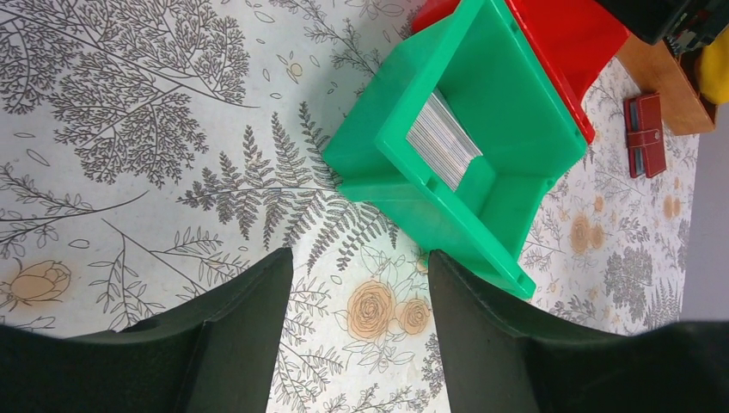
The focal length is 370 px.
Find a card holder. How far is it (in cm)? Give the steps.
Location: (644, 122)
Opposite edges: (641, 96), (648, 177)
Span in the image = √((648 − 641)² + (177 − 96)²) = 81 px
True span ≈ 10.4 cm
Distance from the camera = focal length × true span ÷ span in the image = 370 × 10.4 ÷ 81 = 47.5 cm
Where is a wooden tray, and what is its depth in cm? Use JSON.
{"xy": [661, 73], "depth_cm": 46.7}
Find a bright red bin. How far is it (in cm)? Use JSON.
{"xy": [575, 34], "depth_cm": 35.0}
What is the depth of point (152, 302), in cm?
17.6
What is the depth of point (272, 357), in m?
0.12
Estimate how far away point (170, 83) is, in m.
0.18
